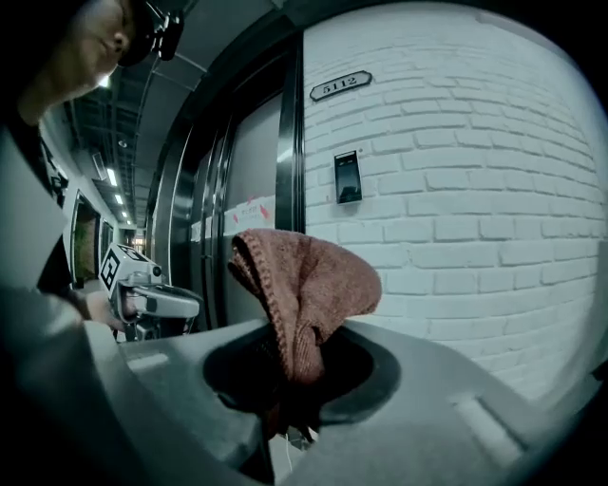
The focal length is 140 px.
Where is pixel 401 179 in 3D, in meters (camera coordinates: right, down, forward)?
(0.252, -0.162, 0.318)

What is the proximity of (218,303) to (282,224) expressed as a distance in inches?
40.60

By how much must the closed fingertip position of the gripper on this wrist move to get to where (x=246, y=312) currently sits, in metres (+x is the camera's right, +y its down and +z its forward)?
(-0.389, 0.429, 0.769)

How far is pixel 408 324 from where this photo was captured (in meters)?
0.293

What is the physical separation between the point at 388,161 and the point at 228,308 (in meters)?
1.312

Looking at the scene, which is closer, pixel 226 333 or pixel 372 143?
pixel 226 333

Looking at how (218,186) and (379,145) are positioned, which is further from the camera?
(218,186)

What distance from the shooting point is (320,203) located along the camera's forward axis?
43.7 cm

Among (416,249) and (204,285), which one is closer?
(416,249)

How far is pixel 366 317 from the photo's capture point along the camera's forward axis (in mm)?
351

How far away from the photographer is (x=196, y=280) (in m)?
1.372

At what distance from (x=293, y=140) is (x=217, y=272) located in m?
1.076

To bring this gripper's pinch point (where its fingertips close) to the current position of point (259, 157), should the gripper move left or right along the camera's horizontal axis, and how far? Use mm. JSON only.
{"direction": "left", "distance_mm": 303}

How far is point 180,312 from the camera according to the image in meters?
0.137

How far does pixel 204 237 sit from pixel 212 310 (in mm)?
656

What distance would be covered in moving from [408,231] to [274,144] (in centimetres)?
90.0

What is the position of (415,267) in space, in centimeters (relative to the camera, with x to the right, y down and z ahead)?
(27.0, 6.2, 29.8)

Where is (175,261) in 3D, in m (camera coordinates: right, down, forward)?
(-1.652, 0.252, 1.454)

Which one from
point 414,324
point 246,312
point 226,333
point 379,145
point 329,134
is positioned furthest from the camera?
point 246,312

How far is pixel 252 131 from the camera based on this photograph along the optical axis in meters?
0.980

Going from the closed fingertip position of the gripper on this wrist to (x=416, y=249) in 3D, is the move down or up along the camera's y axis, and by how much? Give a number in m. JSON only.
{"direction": "up", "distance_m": 0.035}

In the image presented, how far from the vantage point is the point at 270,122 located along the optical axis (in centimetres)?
85.8

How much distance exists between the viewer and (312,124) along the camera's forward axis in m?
0.465

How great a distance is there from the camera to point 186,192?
1.564 meters

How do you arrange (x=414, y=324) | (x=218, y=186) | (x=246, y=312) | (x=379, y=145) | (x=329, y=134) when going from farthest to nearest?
(x=218, y=186) → (x=246, y=312) → (x=329, y=134) → (x=379, y=145) → (x=414, y=324)

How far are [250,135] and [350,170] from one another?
108.7 cm

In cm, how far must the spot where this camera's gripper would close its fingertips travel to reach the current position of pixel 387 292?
32.3
